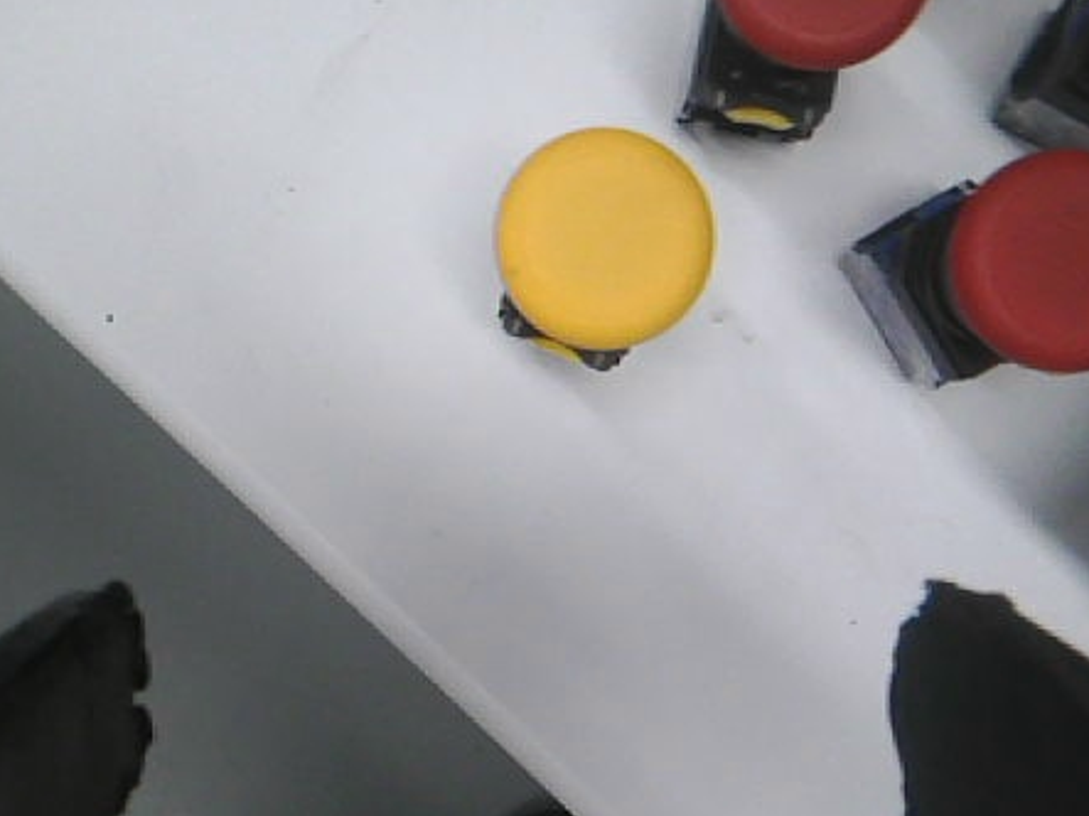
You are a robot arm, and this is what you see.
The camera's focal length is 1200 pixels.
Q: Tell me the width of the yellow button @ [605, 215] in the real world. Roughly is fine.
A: I'd estimate 4 centimetres.
